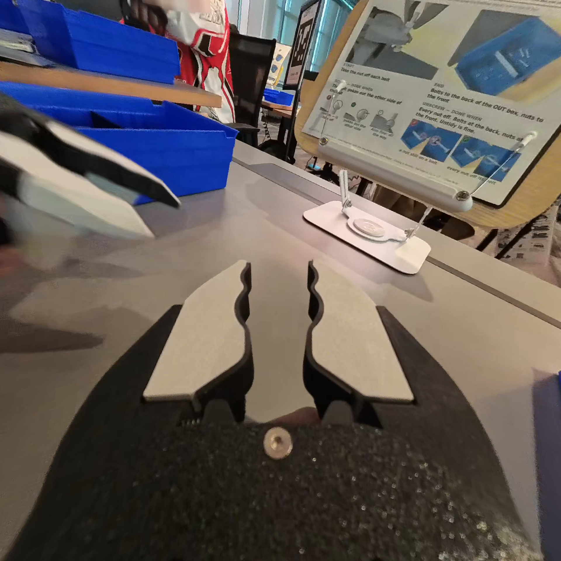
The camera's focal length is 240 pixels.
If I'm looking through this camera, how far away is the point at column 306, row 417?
17.9 centimeters
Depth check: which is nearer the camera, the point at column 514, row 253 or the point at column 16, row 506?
the point at column 16, row 506
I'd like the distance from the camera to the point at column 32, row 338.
17.8 centimeters
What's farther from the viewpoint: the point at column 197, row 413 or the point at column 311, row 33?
the point at column 311, row 33
